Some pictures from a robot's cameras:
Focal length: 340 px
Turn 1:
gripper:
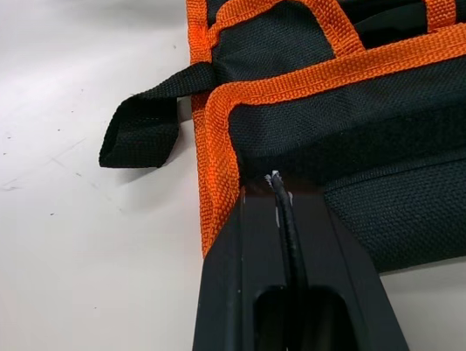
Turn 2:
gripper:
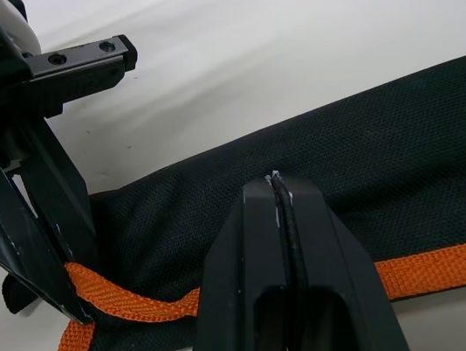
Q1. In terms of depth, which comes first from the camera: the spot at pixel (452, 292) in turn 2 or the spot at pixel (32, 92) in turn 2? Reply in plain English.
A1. The spot at pixel (452, 292) in turn 2 is closest.

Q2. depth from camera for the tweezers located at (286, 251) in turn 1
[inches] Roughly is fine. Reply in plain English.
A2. Its depth is about 3 in.

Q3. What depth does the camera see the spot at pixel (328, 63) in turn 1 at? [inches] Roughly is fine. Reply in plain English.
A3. It's 4 in away.

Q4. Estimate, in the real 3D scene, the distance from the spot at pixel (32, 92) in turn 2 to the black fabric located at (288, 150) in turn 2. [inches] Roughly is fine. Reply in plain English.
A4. Around 4 in.

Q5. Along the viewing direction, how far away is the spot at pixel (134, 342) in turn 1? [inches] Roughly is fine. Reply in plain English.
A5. That's 4 in.

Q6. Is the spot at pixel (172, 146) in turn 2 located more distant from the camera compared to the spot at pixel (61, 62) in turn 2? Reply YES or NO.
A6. YES

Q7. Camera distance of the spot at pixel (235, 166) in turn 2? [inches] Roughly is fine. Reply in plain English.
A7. Roughly 4 in from the viewpoint.

